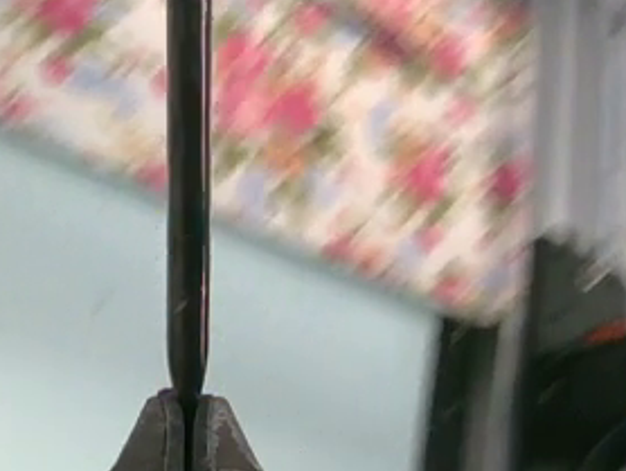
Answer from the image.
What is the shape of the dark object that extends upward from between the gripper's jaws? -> Long, thin and straight
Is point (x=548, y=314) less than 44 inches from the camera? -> yes
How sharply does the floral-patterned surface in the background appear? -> The floral-patterned surface appears blurred and out of focus.
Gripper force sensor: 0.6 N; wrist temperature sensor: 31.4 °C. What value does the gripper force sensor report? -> The gripper force sensor reports 0.6 N.
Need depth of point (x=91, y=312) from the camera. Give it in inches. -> 13.9 inches
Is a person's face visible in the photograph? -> No, there is no person's face visible in the photograph.
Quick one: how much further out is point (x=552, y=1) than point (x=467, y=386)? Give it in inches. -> 6.4 inches
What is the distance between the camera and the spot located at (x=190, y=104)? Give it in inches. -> 5.5 inches
